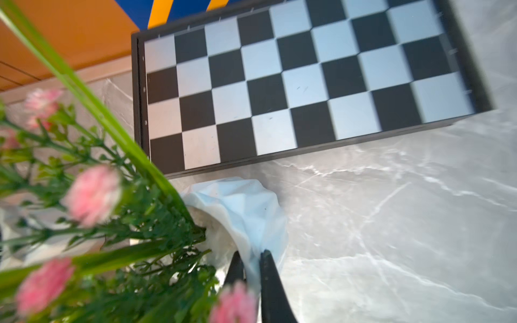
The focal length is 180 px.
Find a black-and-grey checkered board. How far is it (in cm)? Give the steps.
Pixel: (300, 73)
Endpoints: (148, 105), (449, 43)
Size in the image = √((449 - 148)² + (105 - 43)²) = 307 px
Real size ≈ 28.9 cm
Distance = focal length · real size / size in the image = 180 · 28.9 / 307 = 16.9 cm
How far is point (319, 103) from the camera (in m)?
0.17
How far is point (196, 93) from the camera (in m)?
0.19
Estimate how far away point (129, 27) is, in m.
0.24
